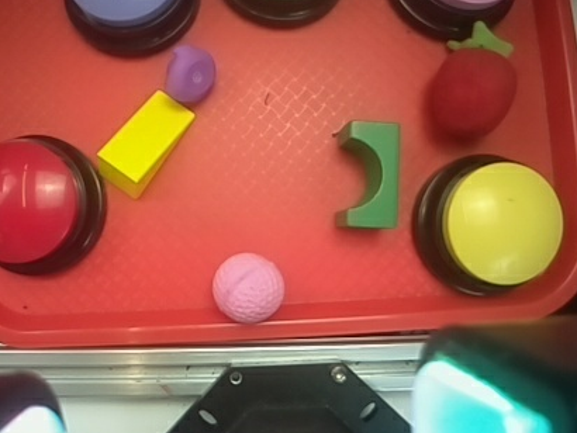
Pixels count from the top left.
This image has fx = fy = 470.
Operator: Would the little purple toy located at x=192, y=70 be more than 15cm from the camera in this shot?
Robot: yes
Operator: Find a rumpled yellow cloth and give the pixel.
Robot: can't see any rumpled yellow cloth
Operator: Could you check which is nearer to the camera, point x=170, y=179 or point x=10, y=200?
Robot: point x=10, y=200
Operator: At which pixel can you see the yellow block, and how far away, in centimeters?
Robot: x=147, y=142, 28.3cm
